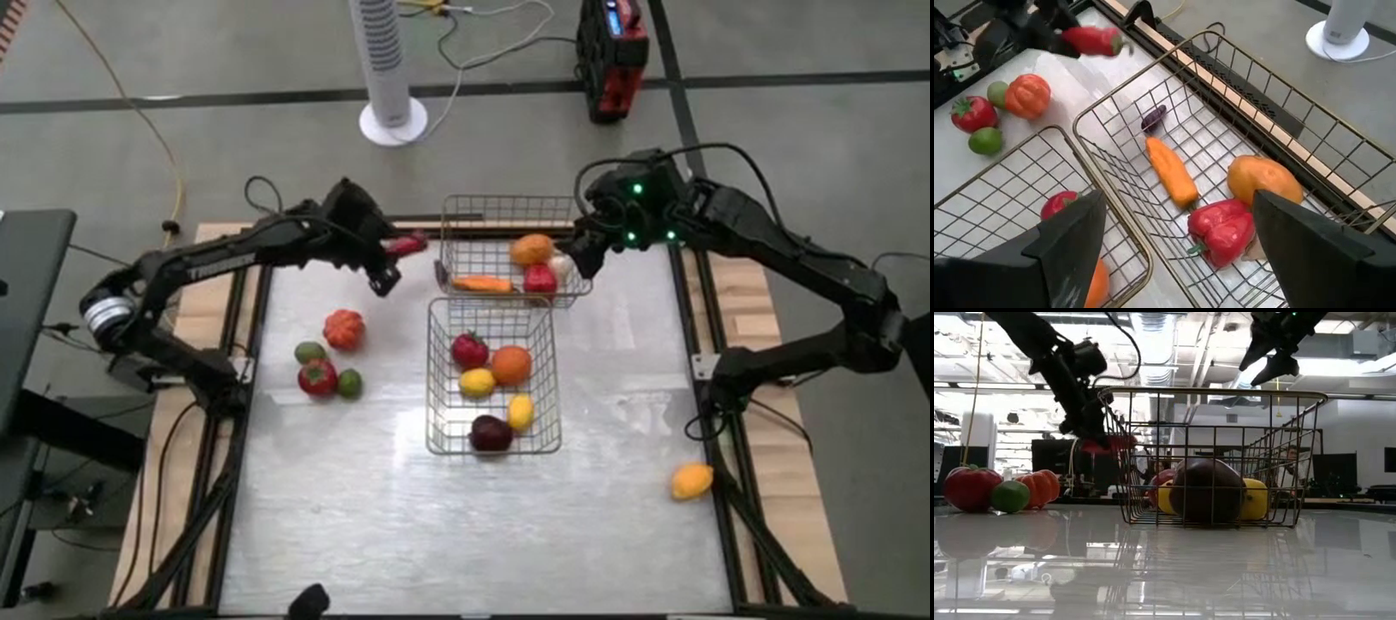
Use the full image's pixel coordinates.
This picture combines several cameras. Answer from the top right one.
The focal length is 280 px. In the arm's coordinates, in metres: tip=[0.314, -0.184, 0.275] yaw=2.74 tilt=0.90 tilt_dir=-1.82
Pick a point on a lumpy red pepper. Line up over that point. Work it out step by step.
Lumpy red pepper: pixel (1221, 231)
Spot straight below the gripper: (1205, 280)
Offset right in the image: about 0.022 m
Offset up in the image: about 0.045 m
Image right, in the arm's axes = (cos(yaw), sin(yaw)) = (cos(2.74), sin(2.74)) = (-0.920, 0.391)
Image up, in the arm's axes = (-sin(yaw), cos(yaw)) = (-0.391, -0.920)
Move = offset right * image right + offset up * image up = 0.022 * (-0.920, 0.391) + 0.045 * (-0.391, -0.920) = (-0.038, -0.033) m
Target = tip + move = (0.314, -0.184) + (-0.038, -0.033) = (0.276, -0.217) m
Distance to move = sqrt((-0.038)^2 + (-0.033)^2) = 0.050 m
Lined up before the move (within 0.02 m)? 0.050 >= 0.02, so no
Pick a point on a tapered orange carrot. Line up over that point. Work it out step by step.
Tapered orange carrot: pixel (1171, 173)
Spot straight below the gripper: (1205, 280)
Offset right in the image: about -0.033 m
Offset up in the image: about 0.131 m
Image right, in the arm's axes = (cos(yaw), sin(yaw)) = (cos(2.74), sin(2.74)) = (-0.920, 0.391)
Image up, in the arm's axes = (-sin(yaw), cos(yaw)) = (-0.391, -0.920)
Move = offset right * image right + offset up * image up = -0.033 * (-0.920, 0.391) + 0.131 * (-0.391, -0.920) = (-0.021, -0.133) m
Target = tip + move = (0.314, -0.184) + (-0.021, -0.133) = (0.293, -0.317) m
Distance to move = sqrt((-0.021)^2 + (-0.133)^2) = 0.135 m
Lined up before the move (within 0.02 m)? 0.135 >= 0.02, so no
